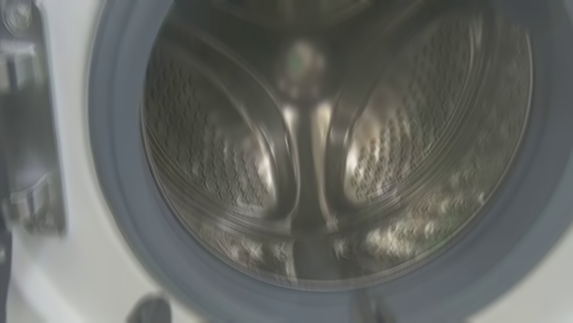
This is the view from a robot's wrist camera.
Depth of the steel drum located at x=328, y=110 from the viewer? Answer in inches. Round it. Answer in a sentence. The camera is 23in from the steel drum located at x=328, y=110.
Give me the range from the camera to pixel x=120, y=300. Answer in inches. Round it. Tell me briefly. Estimated at 12in.
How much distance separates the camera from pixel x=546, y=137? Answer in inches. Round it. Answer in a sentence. It's 12in away.
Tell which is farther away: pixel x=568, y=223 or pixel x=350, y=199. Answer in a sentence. Pixel x=350, y=199 is farther.
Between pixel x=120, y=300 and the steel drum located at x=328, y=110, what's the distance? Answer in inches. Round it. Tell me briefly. Around 14in, point to point.
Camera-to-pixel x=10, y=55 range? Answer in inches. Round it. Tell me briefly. About 9in from the camera.
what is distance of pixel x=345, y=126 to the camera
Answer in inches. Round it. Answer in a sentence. It's roughly 23in from the lens.
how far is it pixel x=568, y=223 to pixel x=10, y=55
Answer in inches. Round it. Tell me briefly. Just about 14in.
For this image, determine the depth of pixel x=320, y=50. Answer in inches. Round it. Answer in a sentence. It's roughly 22in from the lens.
